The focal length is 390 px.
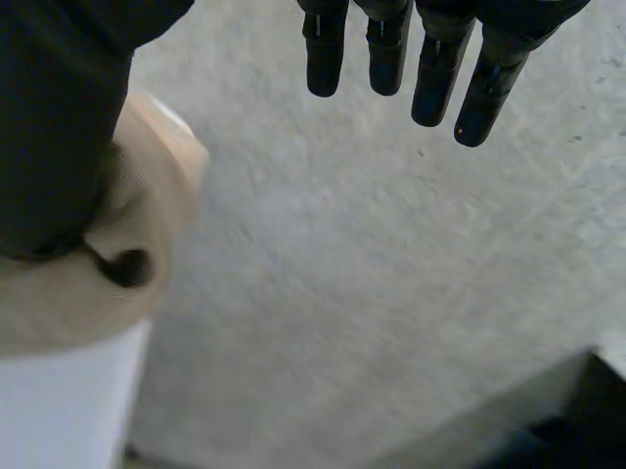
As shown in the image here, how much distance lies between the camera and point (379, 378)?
2.657 feet

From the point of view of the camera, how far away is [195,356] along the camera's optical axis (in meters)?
0.691

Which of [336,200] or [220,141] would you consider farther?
[336,200]

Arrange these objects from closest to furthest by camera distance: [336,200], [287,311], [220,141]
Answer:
1. [220,141]
2. [336,200]
3. [287,311]

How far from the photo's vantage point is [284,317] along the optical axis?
682 mm

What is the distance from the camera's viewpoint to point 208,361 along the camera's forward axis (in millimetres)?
703

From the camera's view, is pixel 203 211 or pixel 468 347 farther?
pixel 468 347

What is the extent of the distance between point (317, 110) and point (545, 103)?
0.347 m

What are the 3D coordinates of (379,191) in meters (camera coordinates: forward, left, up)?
(0.593, -0.106, 0.060)

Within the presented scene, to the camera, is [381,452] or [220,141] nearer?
[220,141]

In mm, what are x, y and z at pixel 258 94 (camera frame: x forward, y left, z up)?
(493, 65, 176)

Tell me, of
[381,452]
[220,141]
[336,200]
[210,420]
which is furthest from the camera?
[381,452]

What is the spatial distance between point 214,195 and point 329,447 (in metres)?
0.686

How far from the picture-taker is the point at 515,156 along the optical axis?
0.607m

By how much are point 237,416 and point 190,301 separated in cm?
31.7

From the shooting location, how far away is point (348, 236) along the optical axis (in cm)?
62.3

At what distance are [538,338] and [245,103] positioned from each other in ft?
2.599

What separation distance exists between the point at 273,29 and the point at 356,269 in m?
0.385

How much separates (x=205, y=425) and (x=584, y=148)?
0.869m

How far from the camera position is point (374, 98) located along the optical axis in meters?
0.520

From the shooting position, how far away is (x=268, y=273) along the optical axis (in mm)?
630

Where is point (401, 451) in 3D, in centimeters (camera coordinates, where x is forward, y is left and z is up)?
(96.8, -23.3, -55.9)

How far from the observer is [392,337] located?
2.479 ft
